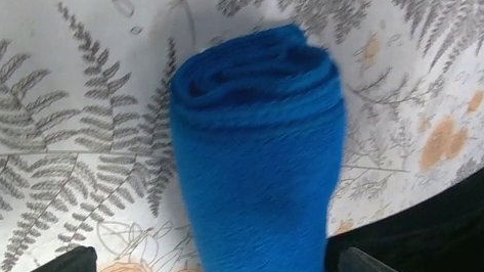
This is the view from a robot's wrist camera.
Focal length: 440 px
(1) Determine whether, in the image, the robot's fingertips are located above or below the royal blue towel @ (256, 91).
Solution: below
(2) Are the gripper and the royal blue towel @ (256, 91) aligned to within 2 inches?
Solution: yes
